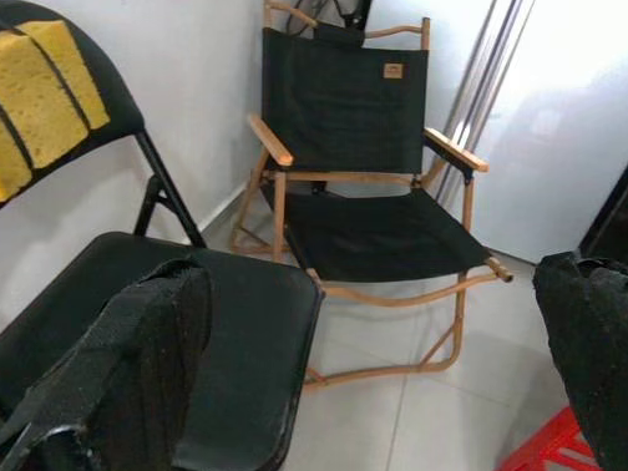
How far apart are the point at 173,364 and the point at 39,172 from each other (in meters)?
0.575

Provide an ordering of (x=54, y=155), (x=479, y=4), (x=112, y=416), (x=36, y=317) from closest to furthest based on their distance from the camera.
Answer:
(x=112, y=416), (x=54, y=155), (x=36, y=317), (x=479, y=4)

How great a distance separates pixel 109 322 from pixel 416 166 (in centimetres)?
129.0

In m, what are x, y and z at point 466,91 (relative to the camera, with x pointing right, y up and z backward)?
(0.445, 0.420, -1.447)

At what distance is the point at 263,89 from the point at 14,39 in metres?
0.681

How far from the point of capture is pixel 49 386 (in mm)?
64

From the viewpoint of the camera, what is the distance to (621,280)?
83mm

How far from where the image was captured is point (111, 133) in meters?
0.690

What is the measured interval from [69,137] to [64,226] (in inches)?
13.09

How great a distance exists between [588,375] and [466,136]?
1.522 m

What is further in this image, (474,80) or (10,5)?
(474,80)

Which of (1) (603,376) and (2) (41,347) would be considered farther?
(2) (41,347)

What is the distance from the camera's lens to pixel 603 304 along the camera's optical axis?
7.9 cm

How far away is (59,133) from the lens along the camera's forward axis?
559 mm

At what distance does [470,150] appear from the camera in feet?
5.007

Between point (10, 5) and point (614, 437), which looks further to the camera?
point (10, 5)

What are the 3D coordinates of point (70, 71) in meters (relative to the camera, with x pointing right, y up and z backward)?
(-0.279, 0.188, -0.580)

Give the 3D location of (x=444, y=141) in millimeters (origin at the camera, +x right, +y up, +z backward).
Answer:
(325, 235, -1247)

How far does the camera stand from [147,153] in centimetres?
78.4

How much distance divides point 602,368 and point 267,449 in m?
0.552

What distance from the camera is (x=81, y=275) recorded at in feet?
2.489

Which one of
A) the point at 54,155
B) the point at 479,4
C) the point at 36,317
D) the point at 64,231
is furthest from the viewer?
the point at 479,4

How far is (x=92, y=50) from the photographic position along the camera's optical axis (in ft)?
2.143
